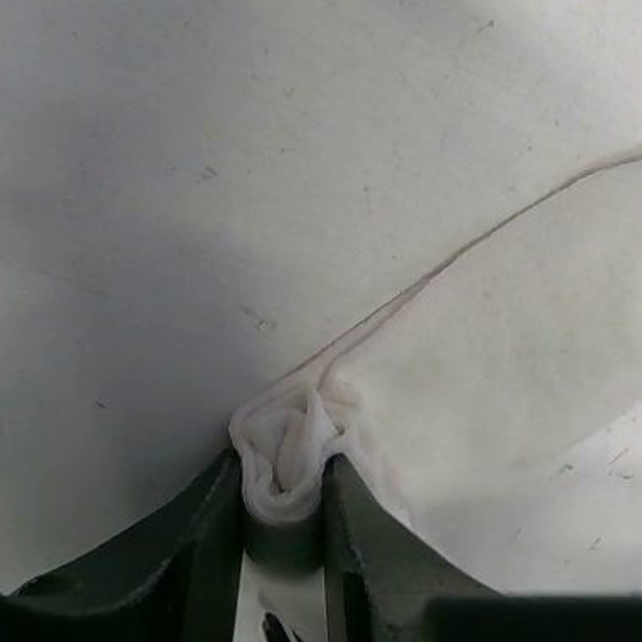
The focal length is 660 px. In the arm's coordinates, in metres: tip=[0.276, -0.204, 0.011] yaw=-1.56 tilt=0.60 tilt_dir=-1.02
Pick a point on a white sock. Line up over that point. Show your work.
White sock: at (531, 331)
Where the gripper would land: (282, 463)
Gap right in the picture ~ 0.076 m
Gap up in the picture ~ 0.013 m
Picture right, in the arm's axes = (cos(yaw), sin(yaw)) = (cos(-1.56), sin(-1.56)) = (0.011, -1.000)
Picture up, in the arm's axes = (-sin(yaw), cos(yaw)) = (1.000, 0.011)
Move = gap right * picture right + gap up * picture up = 0.076 * (0.011, -1.000) + 0.013 * (1.000, 0.011) = (0.014, -0.076) m
New position = tip + move = (0.276, -0.204) + (0.014, -0.076) = (0.290, -0.280) m
Length of the move = sqrt(0.014**2 + (-0.076)**2) = 0.077 m
Lined up before moving (within 0.02 m)? 0.077 >= 0.02, so no
